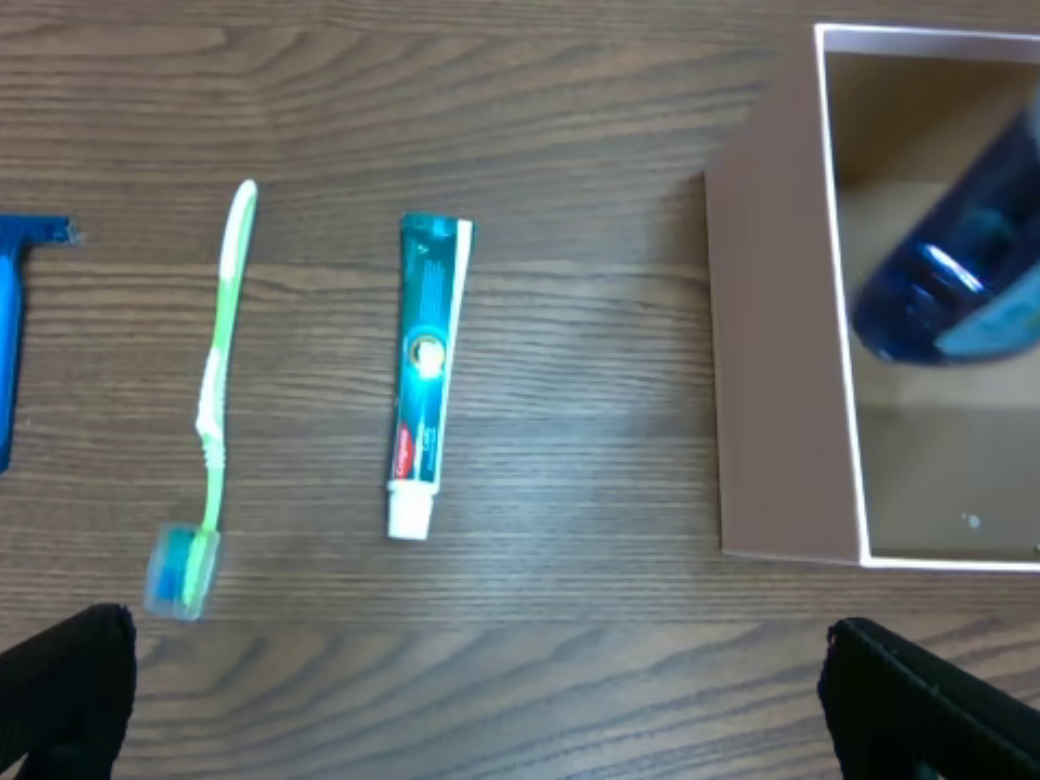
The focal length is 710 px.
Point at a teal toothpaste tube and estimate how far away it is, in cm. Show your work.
Position in the image: (434, 237)
Edges: (421, 537), (437, 215)
Apparent size = sqrt((437 - 421)**2 + (537 - 215)**2) = 322 px
True size ~ 14.5 cm
Distance = focal length * true size / apparent size = 710 * 14.5 / 322 = 32.0 cm
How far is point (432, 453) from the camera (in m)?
0.288
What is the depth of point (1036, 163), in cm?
18.1
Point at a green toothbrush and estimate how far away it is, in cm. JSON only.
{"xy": [189, 542], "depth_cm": 28.0}
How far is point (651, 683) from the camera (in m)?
0.295
